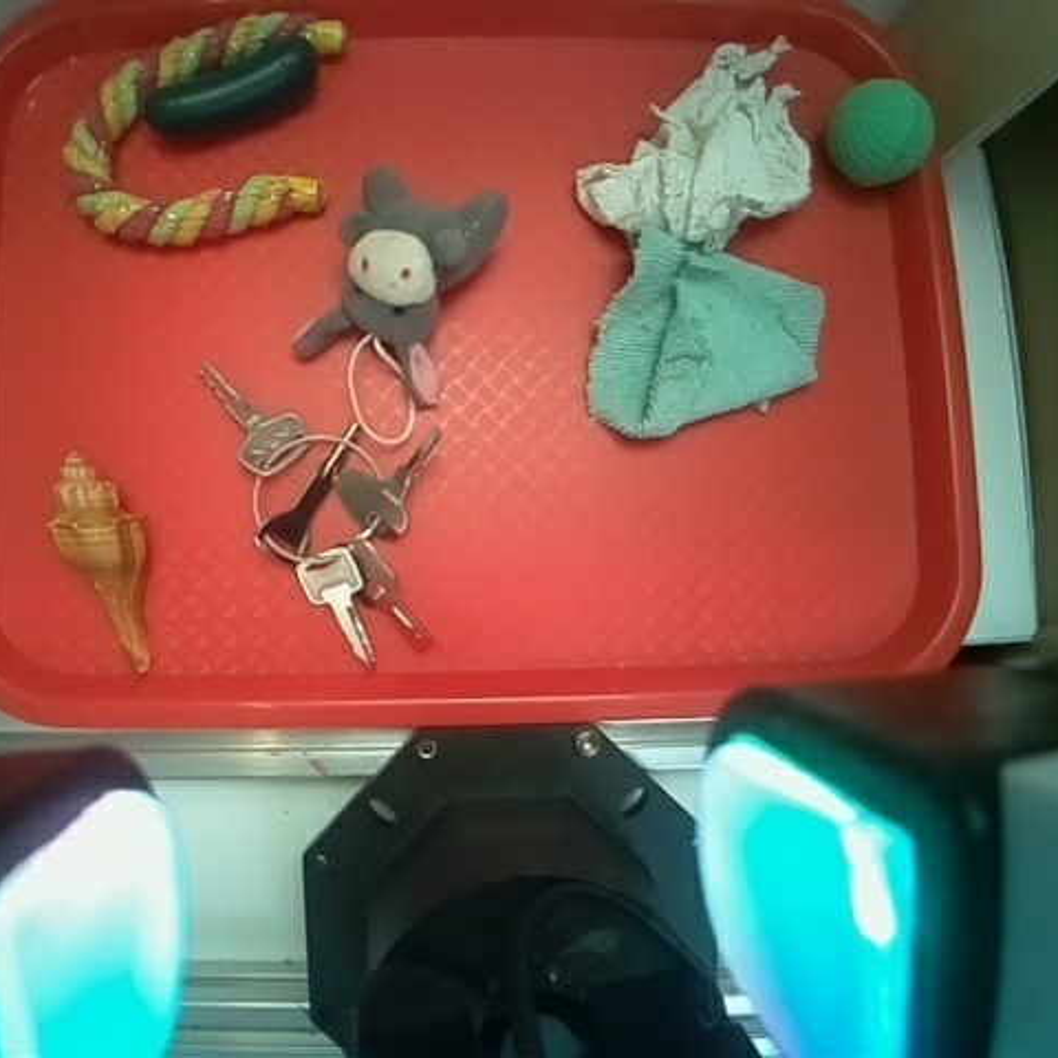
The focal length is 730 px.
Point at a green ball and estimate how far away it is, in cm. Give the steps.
Location: (880, 128)
Edge pixels: (829, 157), (930, 107)
Span in the image = √((930 − 829)² + (157 − 107)²) = 113 px
Physical span ≈ 4.2 cm
Depth = focal length × physical span / span in the image = 730 × 4.2 / 113 = 27.1 cm
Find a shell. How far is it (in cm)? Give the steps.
Location: (104, 552)
Edge pixels: (86, 576), (146, 538)
Span in the image = √((146 − 86)² + (576 − 538)²) = 71 px
Physical span ≈ 2.7 cm
Depth = focal length × physical span / span in the image = 730 × 2.7 / 71 = 27.8 cm
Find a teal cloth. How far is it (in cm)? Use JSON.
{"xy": [702, 340], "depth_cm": 28.2}
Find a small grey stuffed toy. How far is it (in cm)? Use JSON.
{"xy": [395, 270], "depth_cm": 26.1}
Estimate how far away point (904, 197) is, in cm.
29.2
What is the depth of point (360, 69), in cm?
30.4
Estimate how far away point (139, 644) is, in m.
0.28
